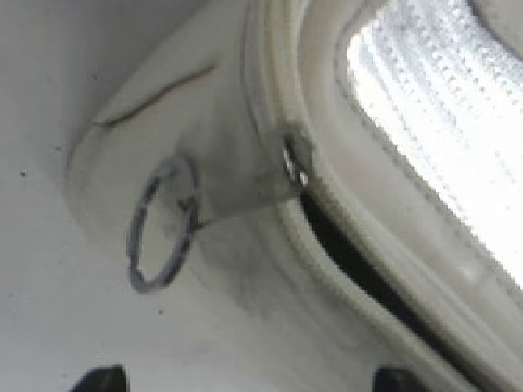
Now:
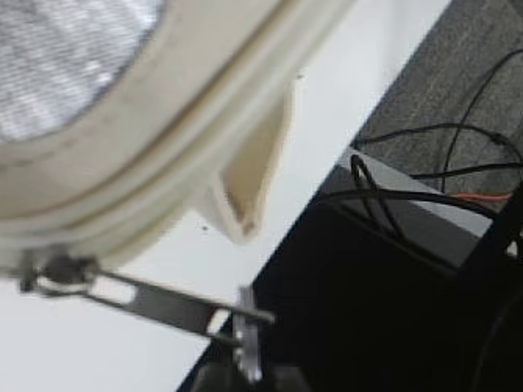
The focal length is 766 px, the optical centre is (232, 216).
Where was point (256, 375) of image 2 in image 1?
on the gripper
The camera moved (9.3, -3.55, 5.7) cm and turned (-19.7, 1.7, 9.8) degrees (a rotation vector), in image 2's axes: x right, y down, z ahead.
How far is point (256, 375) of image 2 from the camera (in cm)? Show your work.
In image 1: it moves with the camera, so can't triangulate
Estimated depth ~ 11.3 cm
